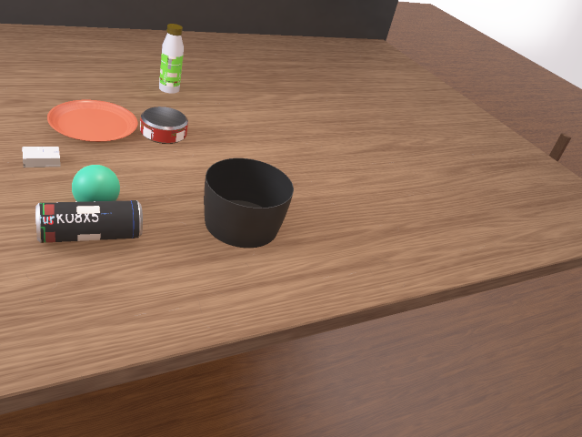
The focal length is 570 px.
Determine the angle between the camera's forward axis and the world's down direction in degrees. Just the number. 55
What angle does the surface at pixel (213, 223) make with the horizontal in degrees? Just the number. 81
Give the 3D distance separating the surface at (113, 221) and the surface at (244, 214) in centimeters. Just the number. 17.6
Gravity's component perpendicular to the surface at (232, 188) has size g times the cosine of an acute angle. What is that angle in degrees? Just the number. 82
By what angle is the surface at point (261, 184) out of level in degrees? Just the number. 84
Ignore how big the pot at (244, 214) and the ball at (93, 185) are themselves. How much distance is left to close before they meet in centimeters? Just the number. 12.2
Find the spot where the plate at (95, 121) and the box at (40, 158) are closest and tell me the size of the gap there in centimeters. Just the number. 4.4
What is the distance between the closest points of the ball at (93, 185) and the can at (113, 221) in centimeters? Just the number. 1.0
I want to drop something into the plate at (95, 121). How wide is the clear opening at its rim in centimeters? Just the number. 14.8
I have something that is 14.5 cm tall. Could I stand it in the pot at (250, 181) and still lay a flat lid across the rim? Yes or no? No.
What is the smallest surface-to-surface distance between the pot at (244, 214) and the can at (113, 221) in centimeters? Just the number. 9.2
